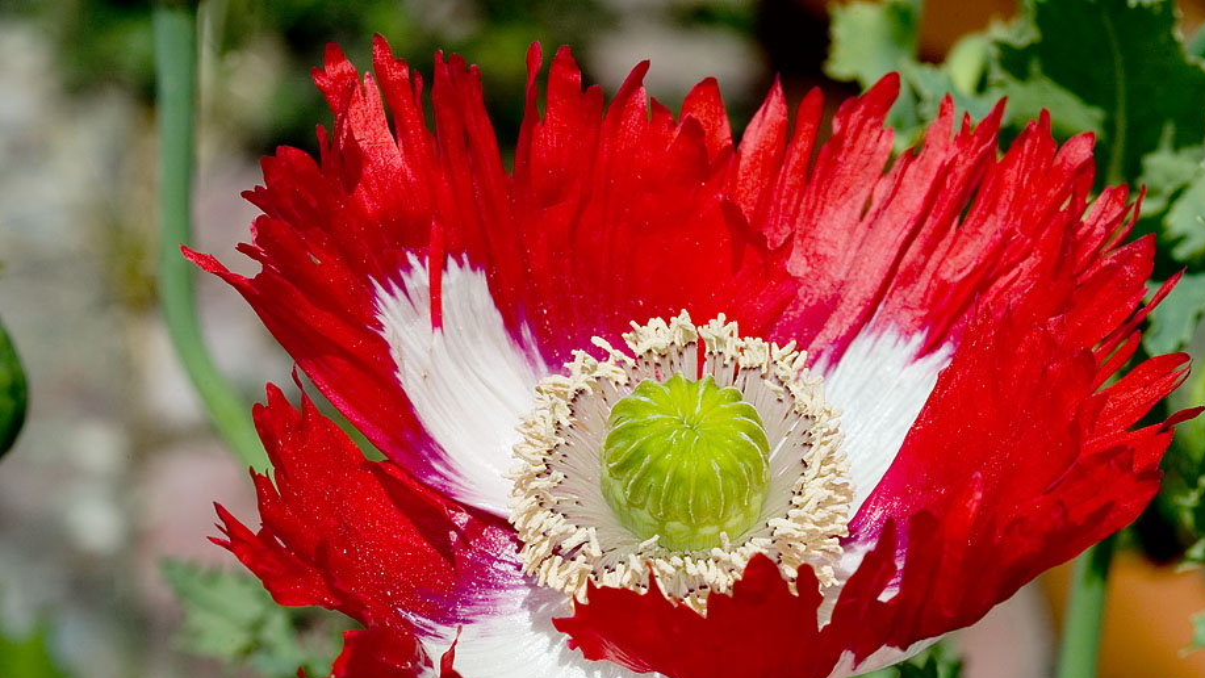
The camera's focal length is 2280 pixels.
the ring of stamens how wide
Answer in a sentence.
A grasp on the ring of stamens requires a jaw opening of about 0.035 meters.
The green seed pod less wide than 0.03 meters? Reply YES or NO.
YES
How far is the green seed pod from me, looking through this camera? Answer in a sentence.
The scene depth at the green seed pod is 0.232 meters.
